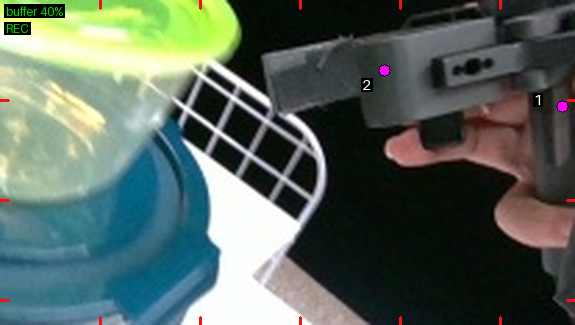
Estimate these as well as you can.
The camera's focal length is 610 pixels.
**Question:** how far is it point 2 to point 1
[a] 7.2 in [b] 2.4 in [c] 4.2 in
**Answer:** c

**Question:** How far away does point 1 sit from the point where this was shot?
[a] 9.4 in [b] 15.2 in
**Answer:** a

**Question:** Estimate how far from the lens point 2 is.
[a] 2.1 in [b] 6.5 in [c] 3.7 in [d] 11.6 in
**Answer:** b

